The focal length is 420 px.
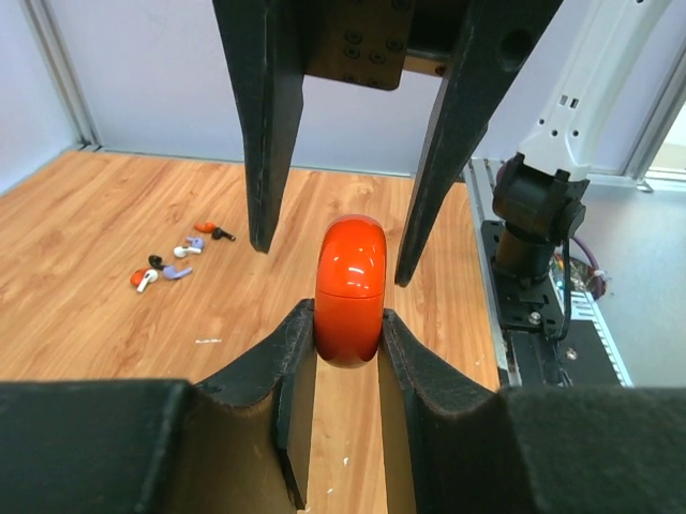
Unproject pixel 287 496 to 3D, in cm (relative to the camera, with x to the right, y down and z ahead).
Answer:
(-1.2, 4.7, 8.2)

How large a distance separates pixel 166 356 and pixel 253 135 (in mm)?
352

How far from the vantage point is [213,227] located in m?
0.572

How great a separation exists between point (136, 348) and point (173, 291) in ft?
0.274

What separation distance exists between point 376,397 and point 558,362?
7.47 inches

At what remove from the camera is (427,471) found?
5.8 centimetres

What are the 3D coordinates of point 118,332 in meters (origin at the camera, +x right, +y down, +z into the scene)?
(-0.242, 0.075, 0.435)

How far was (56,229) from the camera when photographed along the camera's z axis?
1.858 feet

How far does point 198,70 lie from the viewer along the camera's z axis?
0.724 meters

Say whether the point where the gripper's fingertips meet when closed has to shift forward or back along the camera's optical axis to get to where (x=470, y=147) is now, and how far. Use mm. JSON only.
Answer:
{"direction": "back", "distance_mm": 27}

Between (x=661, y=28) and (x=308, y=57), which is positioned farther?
(x=661, y=28)

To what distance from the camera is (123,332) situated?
0.435 metres

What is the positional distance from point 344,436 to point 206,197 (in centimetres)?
43.4

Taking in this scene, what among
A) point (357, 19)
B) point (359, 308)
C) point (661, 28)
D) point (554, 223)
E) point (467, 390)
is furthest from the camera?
point (661, 28)

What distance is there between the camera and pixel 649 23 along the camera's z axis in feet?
1.130

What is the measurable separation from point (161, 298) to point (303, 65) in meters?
0.387

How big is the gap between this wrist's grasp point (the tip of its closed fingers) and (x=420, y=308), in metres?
0.337

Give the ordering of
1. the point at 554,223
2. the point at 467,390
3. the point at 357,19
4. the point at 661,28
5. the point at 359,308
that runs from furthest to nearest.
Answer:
the point at 661,28 → the point at 554,223 → the point at 357,19 → the point at 359,308 → the point at 467,390

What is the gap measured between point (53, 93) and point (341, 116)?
1.706 feet

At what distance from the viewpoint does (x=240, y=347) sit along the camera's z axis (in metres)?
0.426

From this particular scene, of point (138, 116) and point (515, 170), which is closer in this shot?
point (515, 170)

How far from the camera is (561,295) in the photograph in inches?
19.46

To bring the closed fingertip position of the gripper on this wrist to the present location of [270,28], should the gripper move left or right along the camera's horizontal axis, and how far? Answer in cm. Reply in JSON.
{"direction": "left", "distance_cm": 2.1}

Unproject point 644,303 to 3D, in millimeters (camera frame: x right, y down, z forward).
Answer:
(349, 51, 489)

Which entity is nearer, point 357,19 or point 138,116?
point 357,19

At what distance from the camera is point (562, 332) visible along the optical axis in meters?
0.429

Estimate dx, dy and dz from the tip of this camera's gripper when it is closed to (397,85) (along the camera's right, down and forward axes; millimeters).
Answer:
(20, -89, 17)
